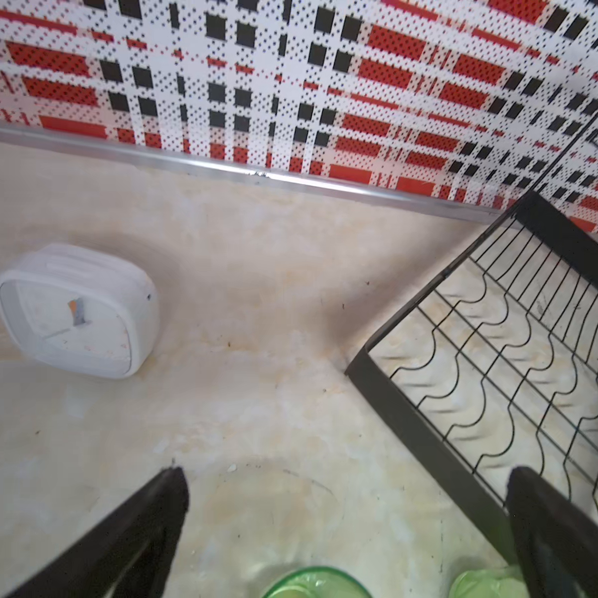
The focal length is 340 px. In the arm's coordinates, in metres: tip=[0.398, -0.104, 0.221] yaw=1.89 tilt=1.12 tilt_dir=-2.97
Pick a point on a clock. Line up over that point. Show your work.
Clock: pixel (77, 302)
Where the gripper would land: (264, 534)
Error right in the picture ≈ -0.148 m
Error up in the picture ≈ 0.119 m
Picture right, in the arm's axes = (cos(yaw), sin(yaw)) = (cos(1.89), sin(1.89)) = (-0.314, 0.949)
Picture up, in the arm's axes = (-sin(yaw), cos(yaw)) = (-0.949, -0.314)
Move = error right × picture right + error up × picture up = -0.148 × (-0.314, 0.949) + 0.119 × (-0.949, -0.314) = (-0.066, -0.178) m
Goal = tip + move = (0.398, -0.104) + (-0.066, -0.178) = (0.332, -0.282) m
Distance to move = √((-0.066)² + (-0.178)²) = 0.190 m
Lined up already (within 0.02 m)? 0.190 ≥ 0.02, so no
